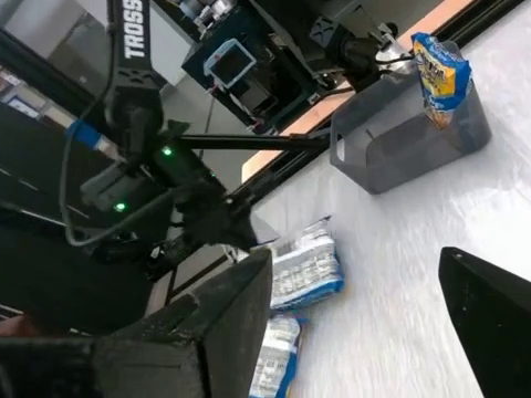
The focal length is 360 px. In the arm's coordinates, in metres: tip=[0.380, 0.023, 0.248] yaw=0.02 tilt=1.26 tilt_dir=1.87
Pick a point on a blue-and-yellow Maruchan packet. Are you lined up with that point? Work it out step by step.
Blue-and-yellow Maruchan packet: pixel (445, 67)
Where the gripper would land if lowered vertically: below the picture
Error right in the picture ≈ 0.046 m
Error up in the picture ≈ 0.312 m
Picture right, in the arm's axes = (cos(yaw), sin(yaw)) = (cos(0.02), sin(0.02)) = (1.000, 0.020)
Picture up, in the arm's axes = (-sin(yaw), cos(yaw)) = (-0.020, 1.000)
Move = error right × picture right + error up × picture up = 0.046 × (1.000, 0.020) + 0.312 × (-0.020, 1.000) = (0.040, 0.313) m
Goal = tip + move = (0.380, 0.023) + (0.040, 0.313) = (0.420, 0.336) m
Length of the move = √(0.040² + 0.313²) = 0.316 m
Lined up (within 0.02 m)? 0.316 ≥ 0.02, so no
